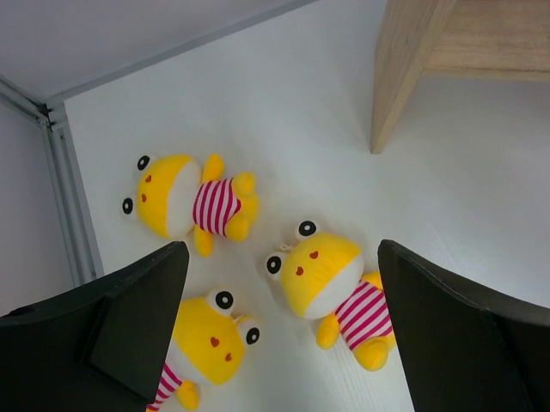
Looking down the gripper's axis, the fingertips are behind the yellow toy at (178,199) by 8.7 inches.
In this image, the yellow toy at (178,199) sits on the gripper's left.
